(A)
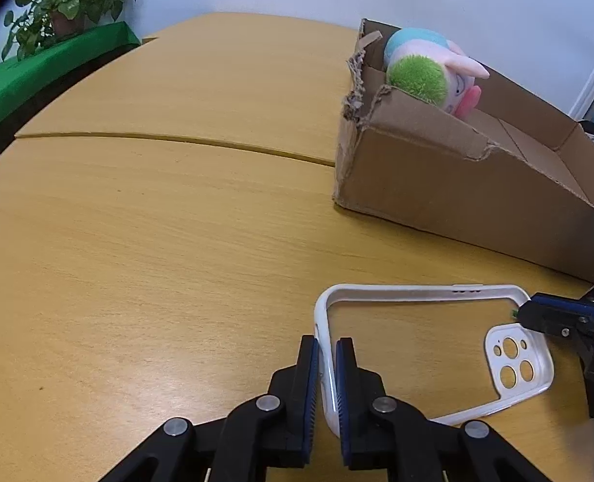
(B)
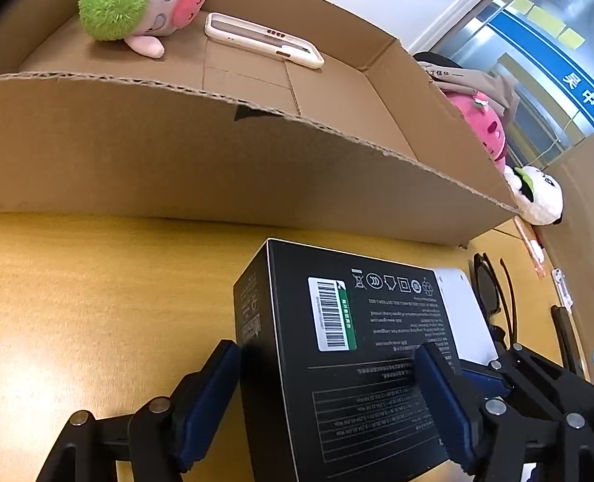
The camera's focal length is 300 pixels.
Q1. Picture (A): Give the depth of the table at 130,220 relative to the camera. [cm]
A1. approximately 17.0 cm

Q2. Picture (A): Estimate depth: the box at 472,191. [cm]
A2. approximately 14.5 cm

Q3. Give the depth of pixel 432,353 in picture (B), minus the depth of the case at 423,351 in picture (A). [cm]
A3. -4.5 cm

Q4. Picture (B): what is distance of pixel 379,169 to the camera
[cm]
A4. approximately 12.3 cm

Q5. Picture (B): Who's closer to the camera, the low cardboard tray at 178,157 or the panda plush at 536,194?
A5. the low cardboard tray

